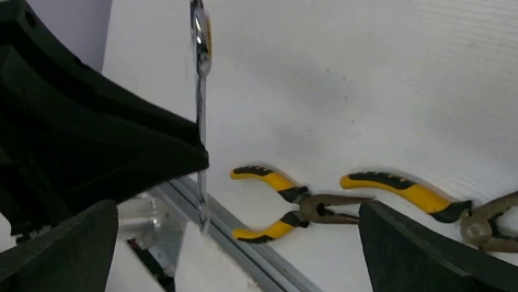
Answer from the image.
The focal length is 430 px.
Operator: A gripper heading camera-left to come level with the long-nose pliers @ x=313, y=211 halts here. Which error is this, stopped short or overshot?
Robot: overshot
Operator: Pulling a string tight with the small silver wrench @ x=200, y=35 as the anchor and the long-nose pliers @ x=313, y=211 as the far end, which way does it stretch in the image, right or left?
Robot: right
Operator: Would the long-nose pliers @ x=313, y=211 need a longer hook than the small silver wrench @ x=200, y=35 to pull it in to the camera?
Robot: yes
